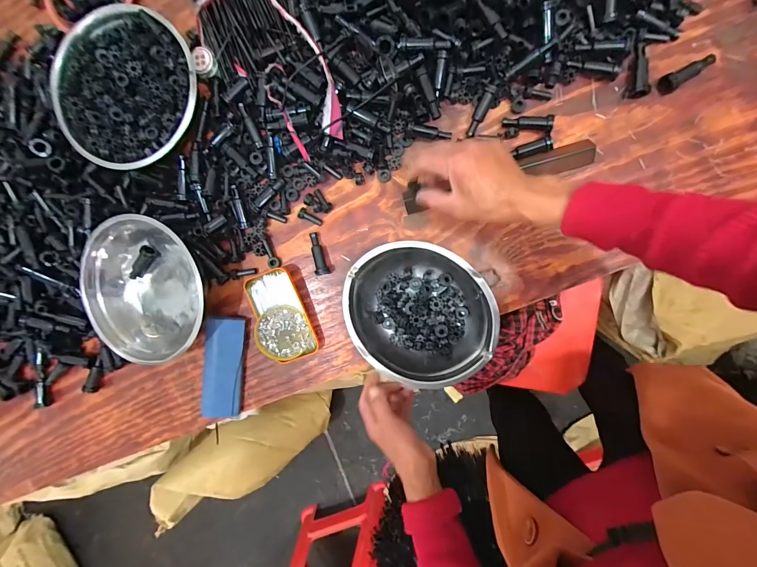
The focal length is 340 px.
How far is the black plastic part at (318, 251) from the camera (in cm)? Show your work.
Opposite edges: (311, 232), (323, 275)
Physical size ≈ 6.9 cm
Size in pixels = √((323 − 311)² + (275 − 232)²) = 45 px
Distance from the camera = focal length × physical size / size in pixels = 340 × 6.9 / 45 = 52.1 cm
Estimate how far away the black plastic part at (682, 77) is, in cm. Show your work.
Opposite edges: (655, 88), (716, 58)
Physical size ≈ 8.9 cm
Size in pixels = √((716 − 655)² + (88 − 58)²) = 68 px
Distance from the camera = focal length × physical size / size in pixels = 340 × 8.9 / 68 = 44.5 cm
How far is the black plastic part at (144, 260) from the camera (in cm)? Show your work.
Opposite edges: (153, 246), (130, 278)
Physical size ≈ 6.4 cm
Size in pixels = √((153 − 130)² + (278 − 246)²) = 39 px
Distance from the camera = focal length × physical size / size in pixels = 340 × 6.4 / 39 = 55.8 cm
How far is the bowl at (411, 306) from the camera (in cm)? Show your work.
Opposite edges: (342, 314), (500, 315)
Physical size ≈ 22.5 cm
Size in pixels = √((500 − 342)² + (315 − 314)²) = 158 px
Distance from the camera = focal length × physical size / size in pixels = 340 × 22.5 / 158 = 48.4 cm
